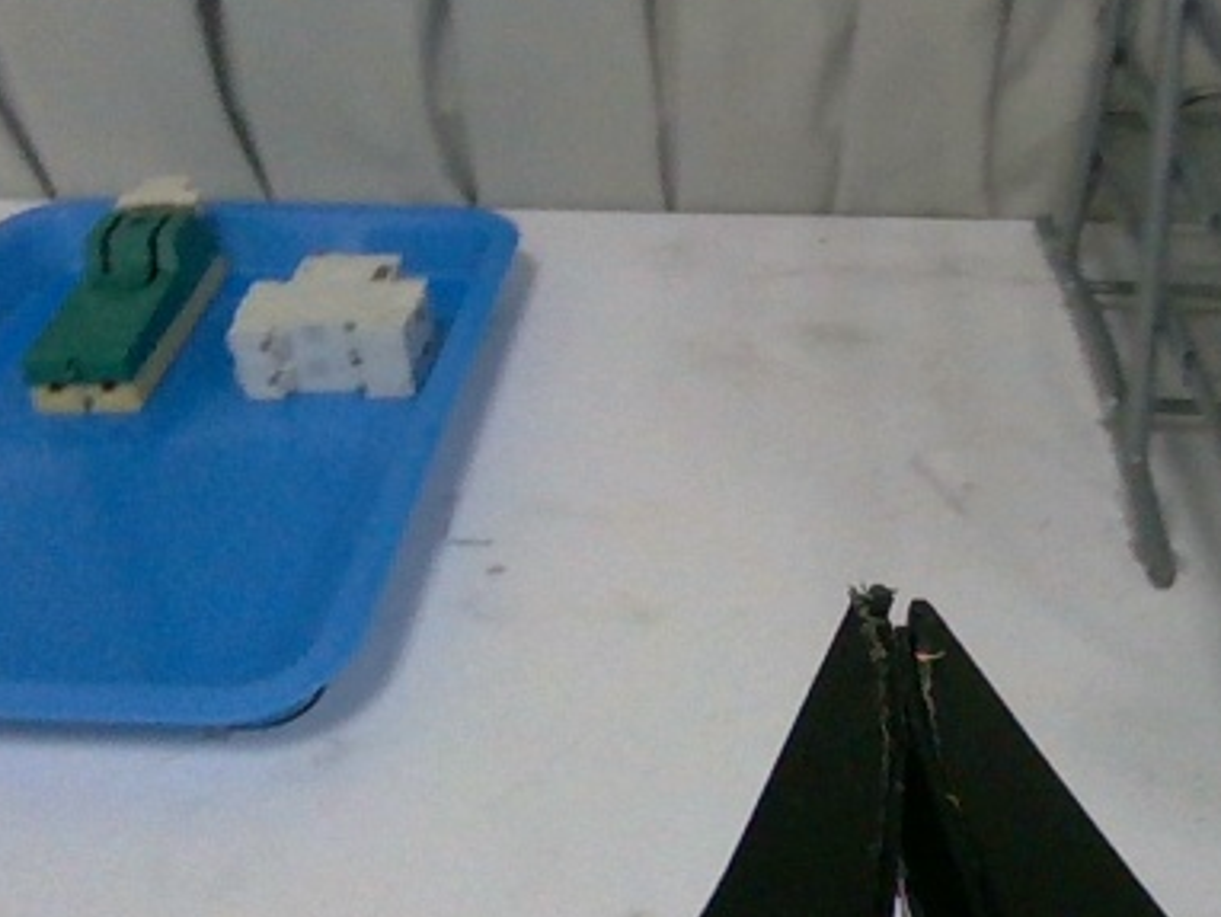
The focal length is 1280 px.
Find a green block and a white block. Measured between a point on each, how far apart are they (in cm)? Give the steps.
Green block: at (126, 305), depth ≈ 56.1 cm
White block: at (330, 330), depth ≈ 54.0 cm
Offset in the image plane ≈ 9.9 cm
Depth offset = 56.1 - 54.0 = 2.1 cm
Total distance = √(offset in the image plane² + depth offset²) = √(9.9² + 2.1²) = 10.1 cm
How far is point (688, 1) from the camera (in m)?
0.624
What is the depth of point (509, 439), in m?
0.539
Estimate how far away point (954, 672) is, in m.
0.088
